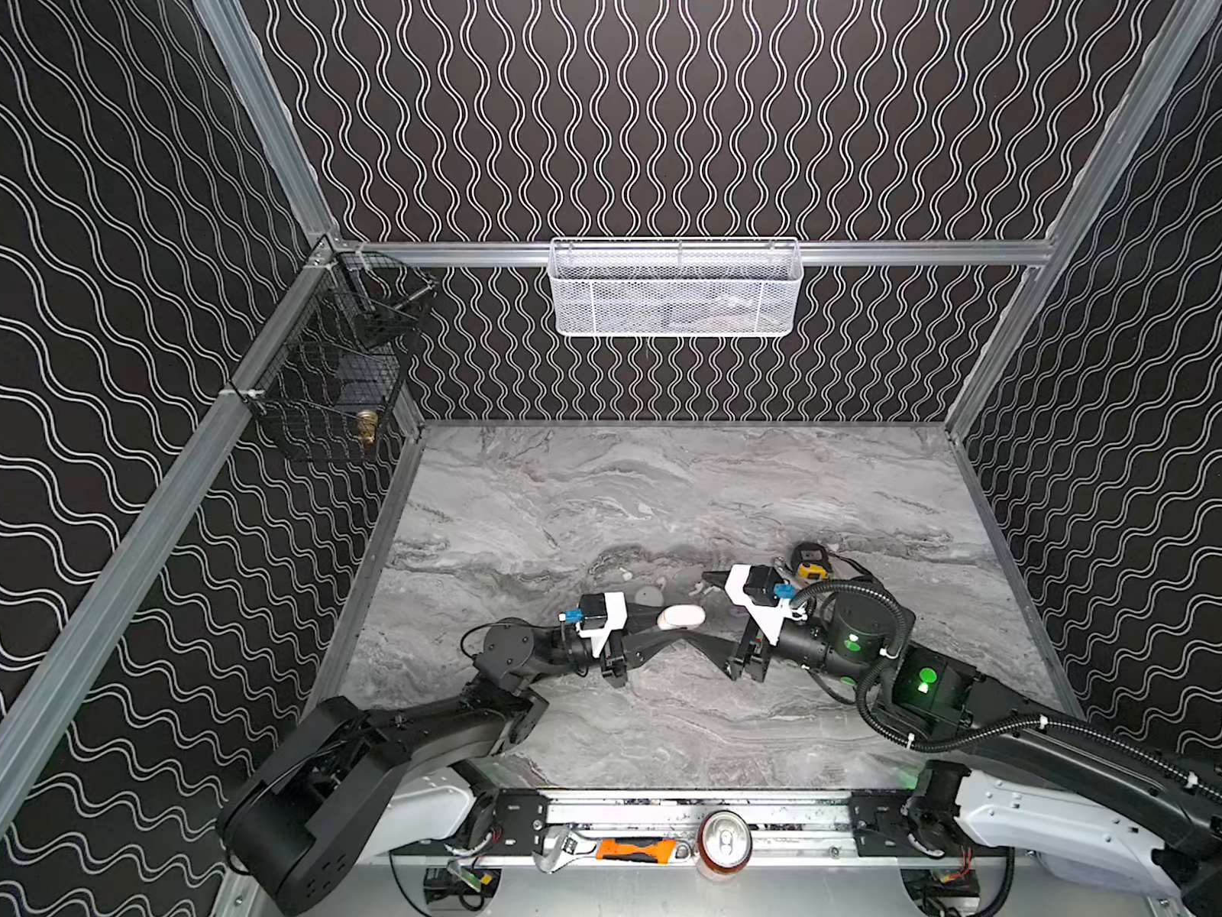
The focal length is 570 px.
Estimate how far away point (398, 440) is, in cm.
123.6
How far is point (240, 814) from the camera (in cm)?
42.9
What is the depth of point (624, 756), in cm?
82.2
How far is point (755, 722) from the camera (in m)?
0.847
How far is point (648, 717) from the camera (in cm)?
85.1
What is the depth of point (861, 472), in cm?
115.5
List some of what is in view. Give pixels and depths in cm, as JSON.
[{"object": "brass object in basket", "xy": [364, 416], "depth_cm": 83.8}]
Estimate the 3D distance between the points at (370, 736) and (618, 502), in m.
0.670
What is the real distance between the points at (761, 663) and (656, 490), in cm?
58.5
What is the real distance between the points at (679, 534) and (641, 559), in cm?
8.9
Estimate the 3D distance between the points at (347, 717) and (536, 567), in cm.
54.4
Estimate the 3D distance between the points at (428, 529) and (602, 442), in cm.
38.5
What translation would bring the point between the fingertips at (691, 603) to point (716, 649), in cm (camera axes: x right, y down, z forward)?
2.2, 3.5, -6.2
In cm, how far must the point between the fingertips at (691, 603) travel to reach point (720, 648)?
7.7
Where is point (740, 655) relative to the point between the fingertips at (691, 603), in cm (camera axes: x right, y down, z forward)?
4.5, 3.7, -7.7
